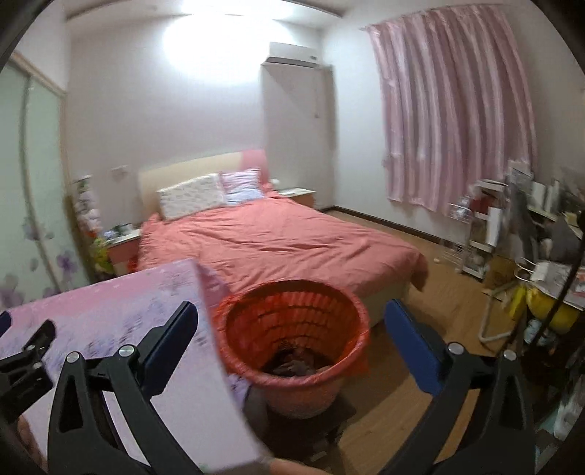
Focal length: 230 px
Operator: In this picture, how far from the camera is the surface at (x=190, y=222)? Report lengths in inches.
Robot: 74.2 in.
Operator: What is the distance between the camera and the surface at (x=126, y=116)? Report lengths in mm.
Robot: 1651 mm.
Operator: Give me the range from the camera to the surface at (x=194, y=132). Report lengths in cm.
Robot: 213.2 cm.
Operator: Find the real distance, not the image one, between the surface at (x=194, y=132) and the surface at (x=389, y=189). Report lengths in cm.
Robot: 232.0 cm.
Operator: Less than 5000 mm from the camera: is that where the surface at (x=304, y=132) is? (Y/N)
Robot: Y.
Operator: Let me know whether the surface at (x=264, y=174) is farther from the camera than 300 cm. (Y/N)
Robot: N.
